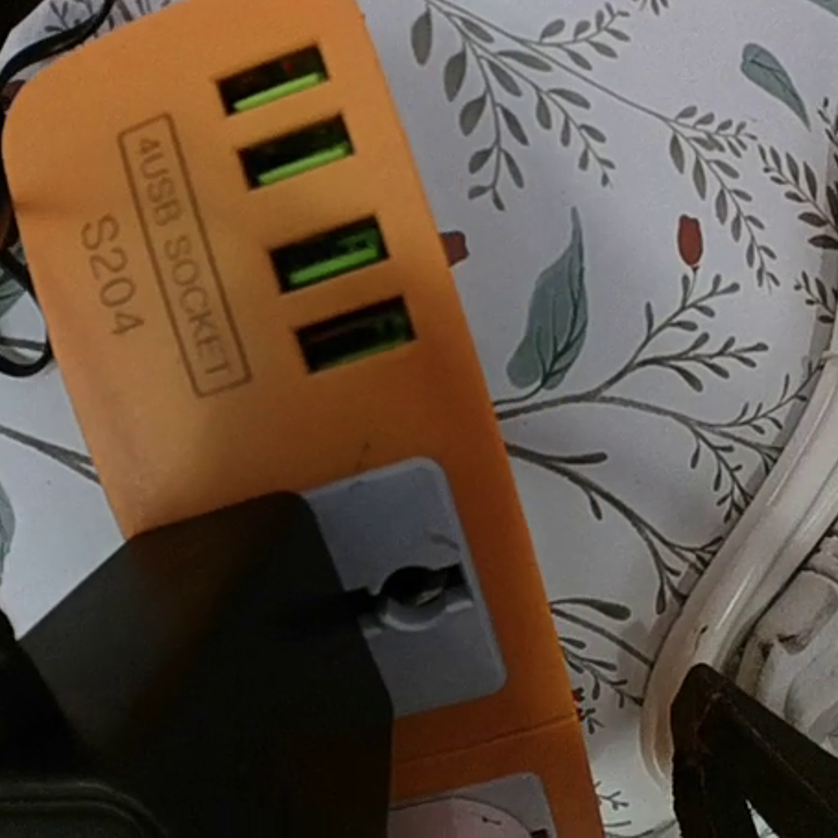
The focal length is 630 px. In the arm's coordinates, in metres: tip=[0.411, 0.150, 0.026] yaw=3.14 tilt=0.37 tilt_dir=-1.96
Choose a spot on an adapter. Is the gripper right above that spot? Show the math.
Adapter: pixel (250, 298)
Where the gripper would land: (404, 715)
Offset right in the image ~ -0.019 m
Offset up in the image ~ 0.066 m
Image right, in the arm's axes = (cos(yaw), sin(yaw)) = (cos(3.14), sin(3.14)) = (-1.000, 0.002)
Image up, in the arm's axes = (-sin(yaw), cos(yaw)) = (-0.002, -1.000)
Move = offset right * image right + offset up * image up = -0.019 * (-1.000, 0.002) + 0.066 * (-0.002, -1.000) = (0.019, -0.066) m
Goal = tip + move = (0.411, 0.150) + (0.019, -0.066) = (0.430, 0.084) m
Length of the move = sqrt(0.019**2 + (-0.066)**2) = 0.069 m
Lined up (within 0.02 m)? 0.069 >= 0.02, so no
